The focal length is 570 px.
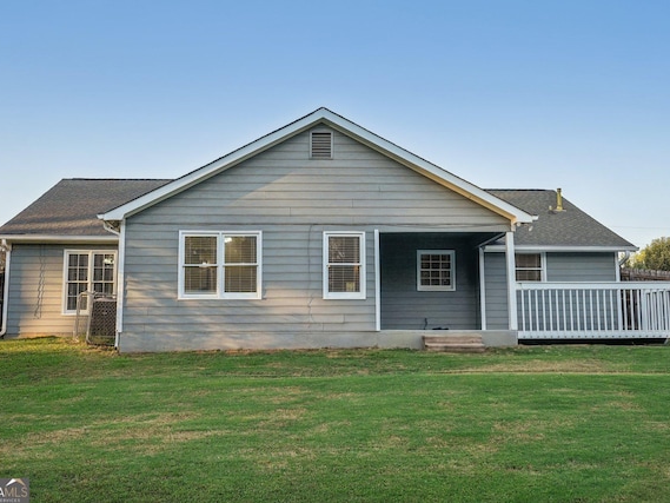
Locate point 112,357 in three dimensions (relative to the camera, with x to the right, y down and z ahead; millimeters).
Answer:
(-4410, 2099, 11359)

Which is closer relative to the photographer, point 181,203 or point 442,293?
point 181,203

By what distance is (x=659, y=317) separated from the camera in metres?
13.5

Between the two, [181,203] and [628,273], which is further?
[628,273]

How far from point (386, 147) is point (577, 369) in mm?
5930

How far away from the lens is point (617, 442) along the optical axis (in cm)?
556

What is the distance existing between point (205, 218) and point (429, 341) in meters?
5.53

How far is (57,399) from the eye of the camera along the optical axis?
7544 millimetres

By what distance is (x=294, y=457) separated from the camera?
16.8 ft

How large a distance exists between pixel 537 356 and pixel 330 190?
18.1 ft

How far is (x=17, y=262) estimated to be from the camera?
15127 mm

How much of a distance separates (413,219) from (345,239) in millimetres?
1597

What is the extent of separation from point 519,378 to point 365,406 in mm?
2886

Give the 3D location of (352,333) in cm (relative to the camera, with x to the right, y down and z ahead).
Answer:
(38, 179, 1248)

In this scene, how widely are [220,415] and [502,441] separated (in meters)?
3.11

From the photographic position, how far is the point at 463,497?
4257mm

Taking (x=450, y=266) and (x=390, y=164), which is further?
(x=450, y=266)

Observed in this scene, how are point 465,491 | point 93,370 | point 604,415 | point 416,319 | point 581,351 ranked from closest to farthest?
point 465,491, point 604,415, point 93,370, point 581,351, point 416,319

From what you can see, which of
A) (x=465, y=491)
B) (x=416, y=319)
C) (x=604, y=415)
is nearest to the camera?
(x=465, y=491)

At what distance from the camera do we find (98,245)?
1549cm

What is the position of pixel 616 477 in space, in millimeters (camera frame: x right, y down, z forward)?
(2285, 1835, 4685)

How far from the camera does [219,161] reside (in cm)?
1231

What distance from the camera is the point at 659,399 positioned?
7.20m
